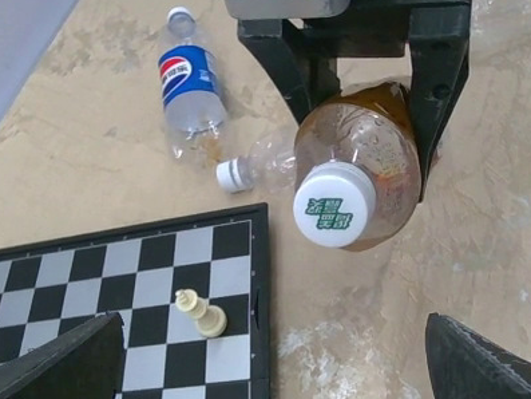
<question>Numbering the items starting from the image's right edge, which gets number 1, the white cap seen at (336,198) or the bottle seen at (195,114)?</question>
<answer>the white cap</answer>
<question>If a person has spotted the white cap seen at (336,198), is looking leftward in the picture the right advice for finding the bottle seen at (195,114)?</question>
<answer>yes</answer>
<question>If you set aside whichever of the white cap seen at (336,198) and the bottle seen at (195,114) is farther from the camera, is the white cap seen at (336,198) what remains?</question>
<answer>yes</answer>
